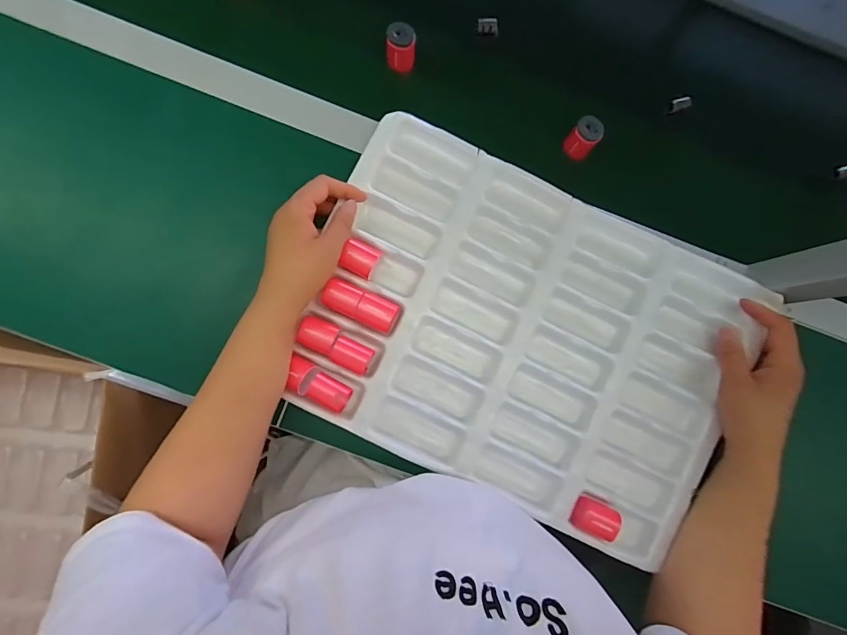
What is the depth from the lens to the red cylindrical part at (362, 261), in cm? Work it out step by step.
Edges: (343, 248), (376, 265)
True span across the line of sight: about 3.8 cm
Span in pixels = sqrt((376 - 343)^2 + (265 - 248)^2) = 37 px
Focal length: about 430 px
Depth = focal length * true span / span in pixels = 430 * 3.8 / 37 = 44.2 cm
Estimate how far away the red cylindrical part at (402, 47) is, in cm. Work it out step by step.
Edges: (401, 21), (400, 73)
True span across the line of sight: about 5.6 cm
Span in pixels = sqrt((401 - 400)^2 + (73 - 21)^2) = 52 px
Depth = focal length * true span / span in pixels = 430 * 5.6 / 52 = 46.3 cm
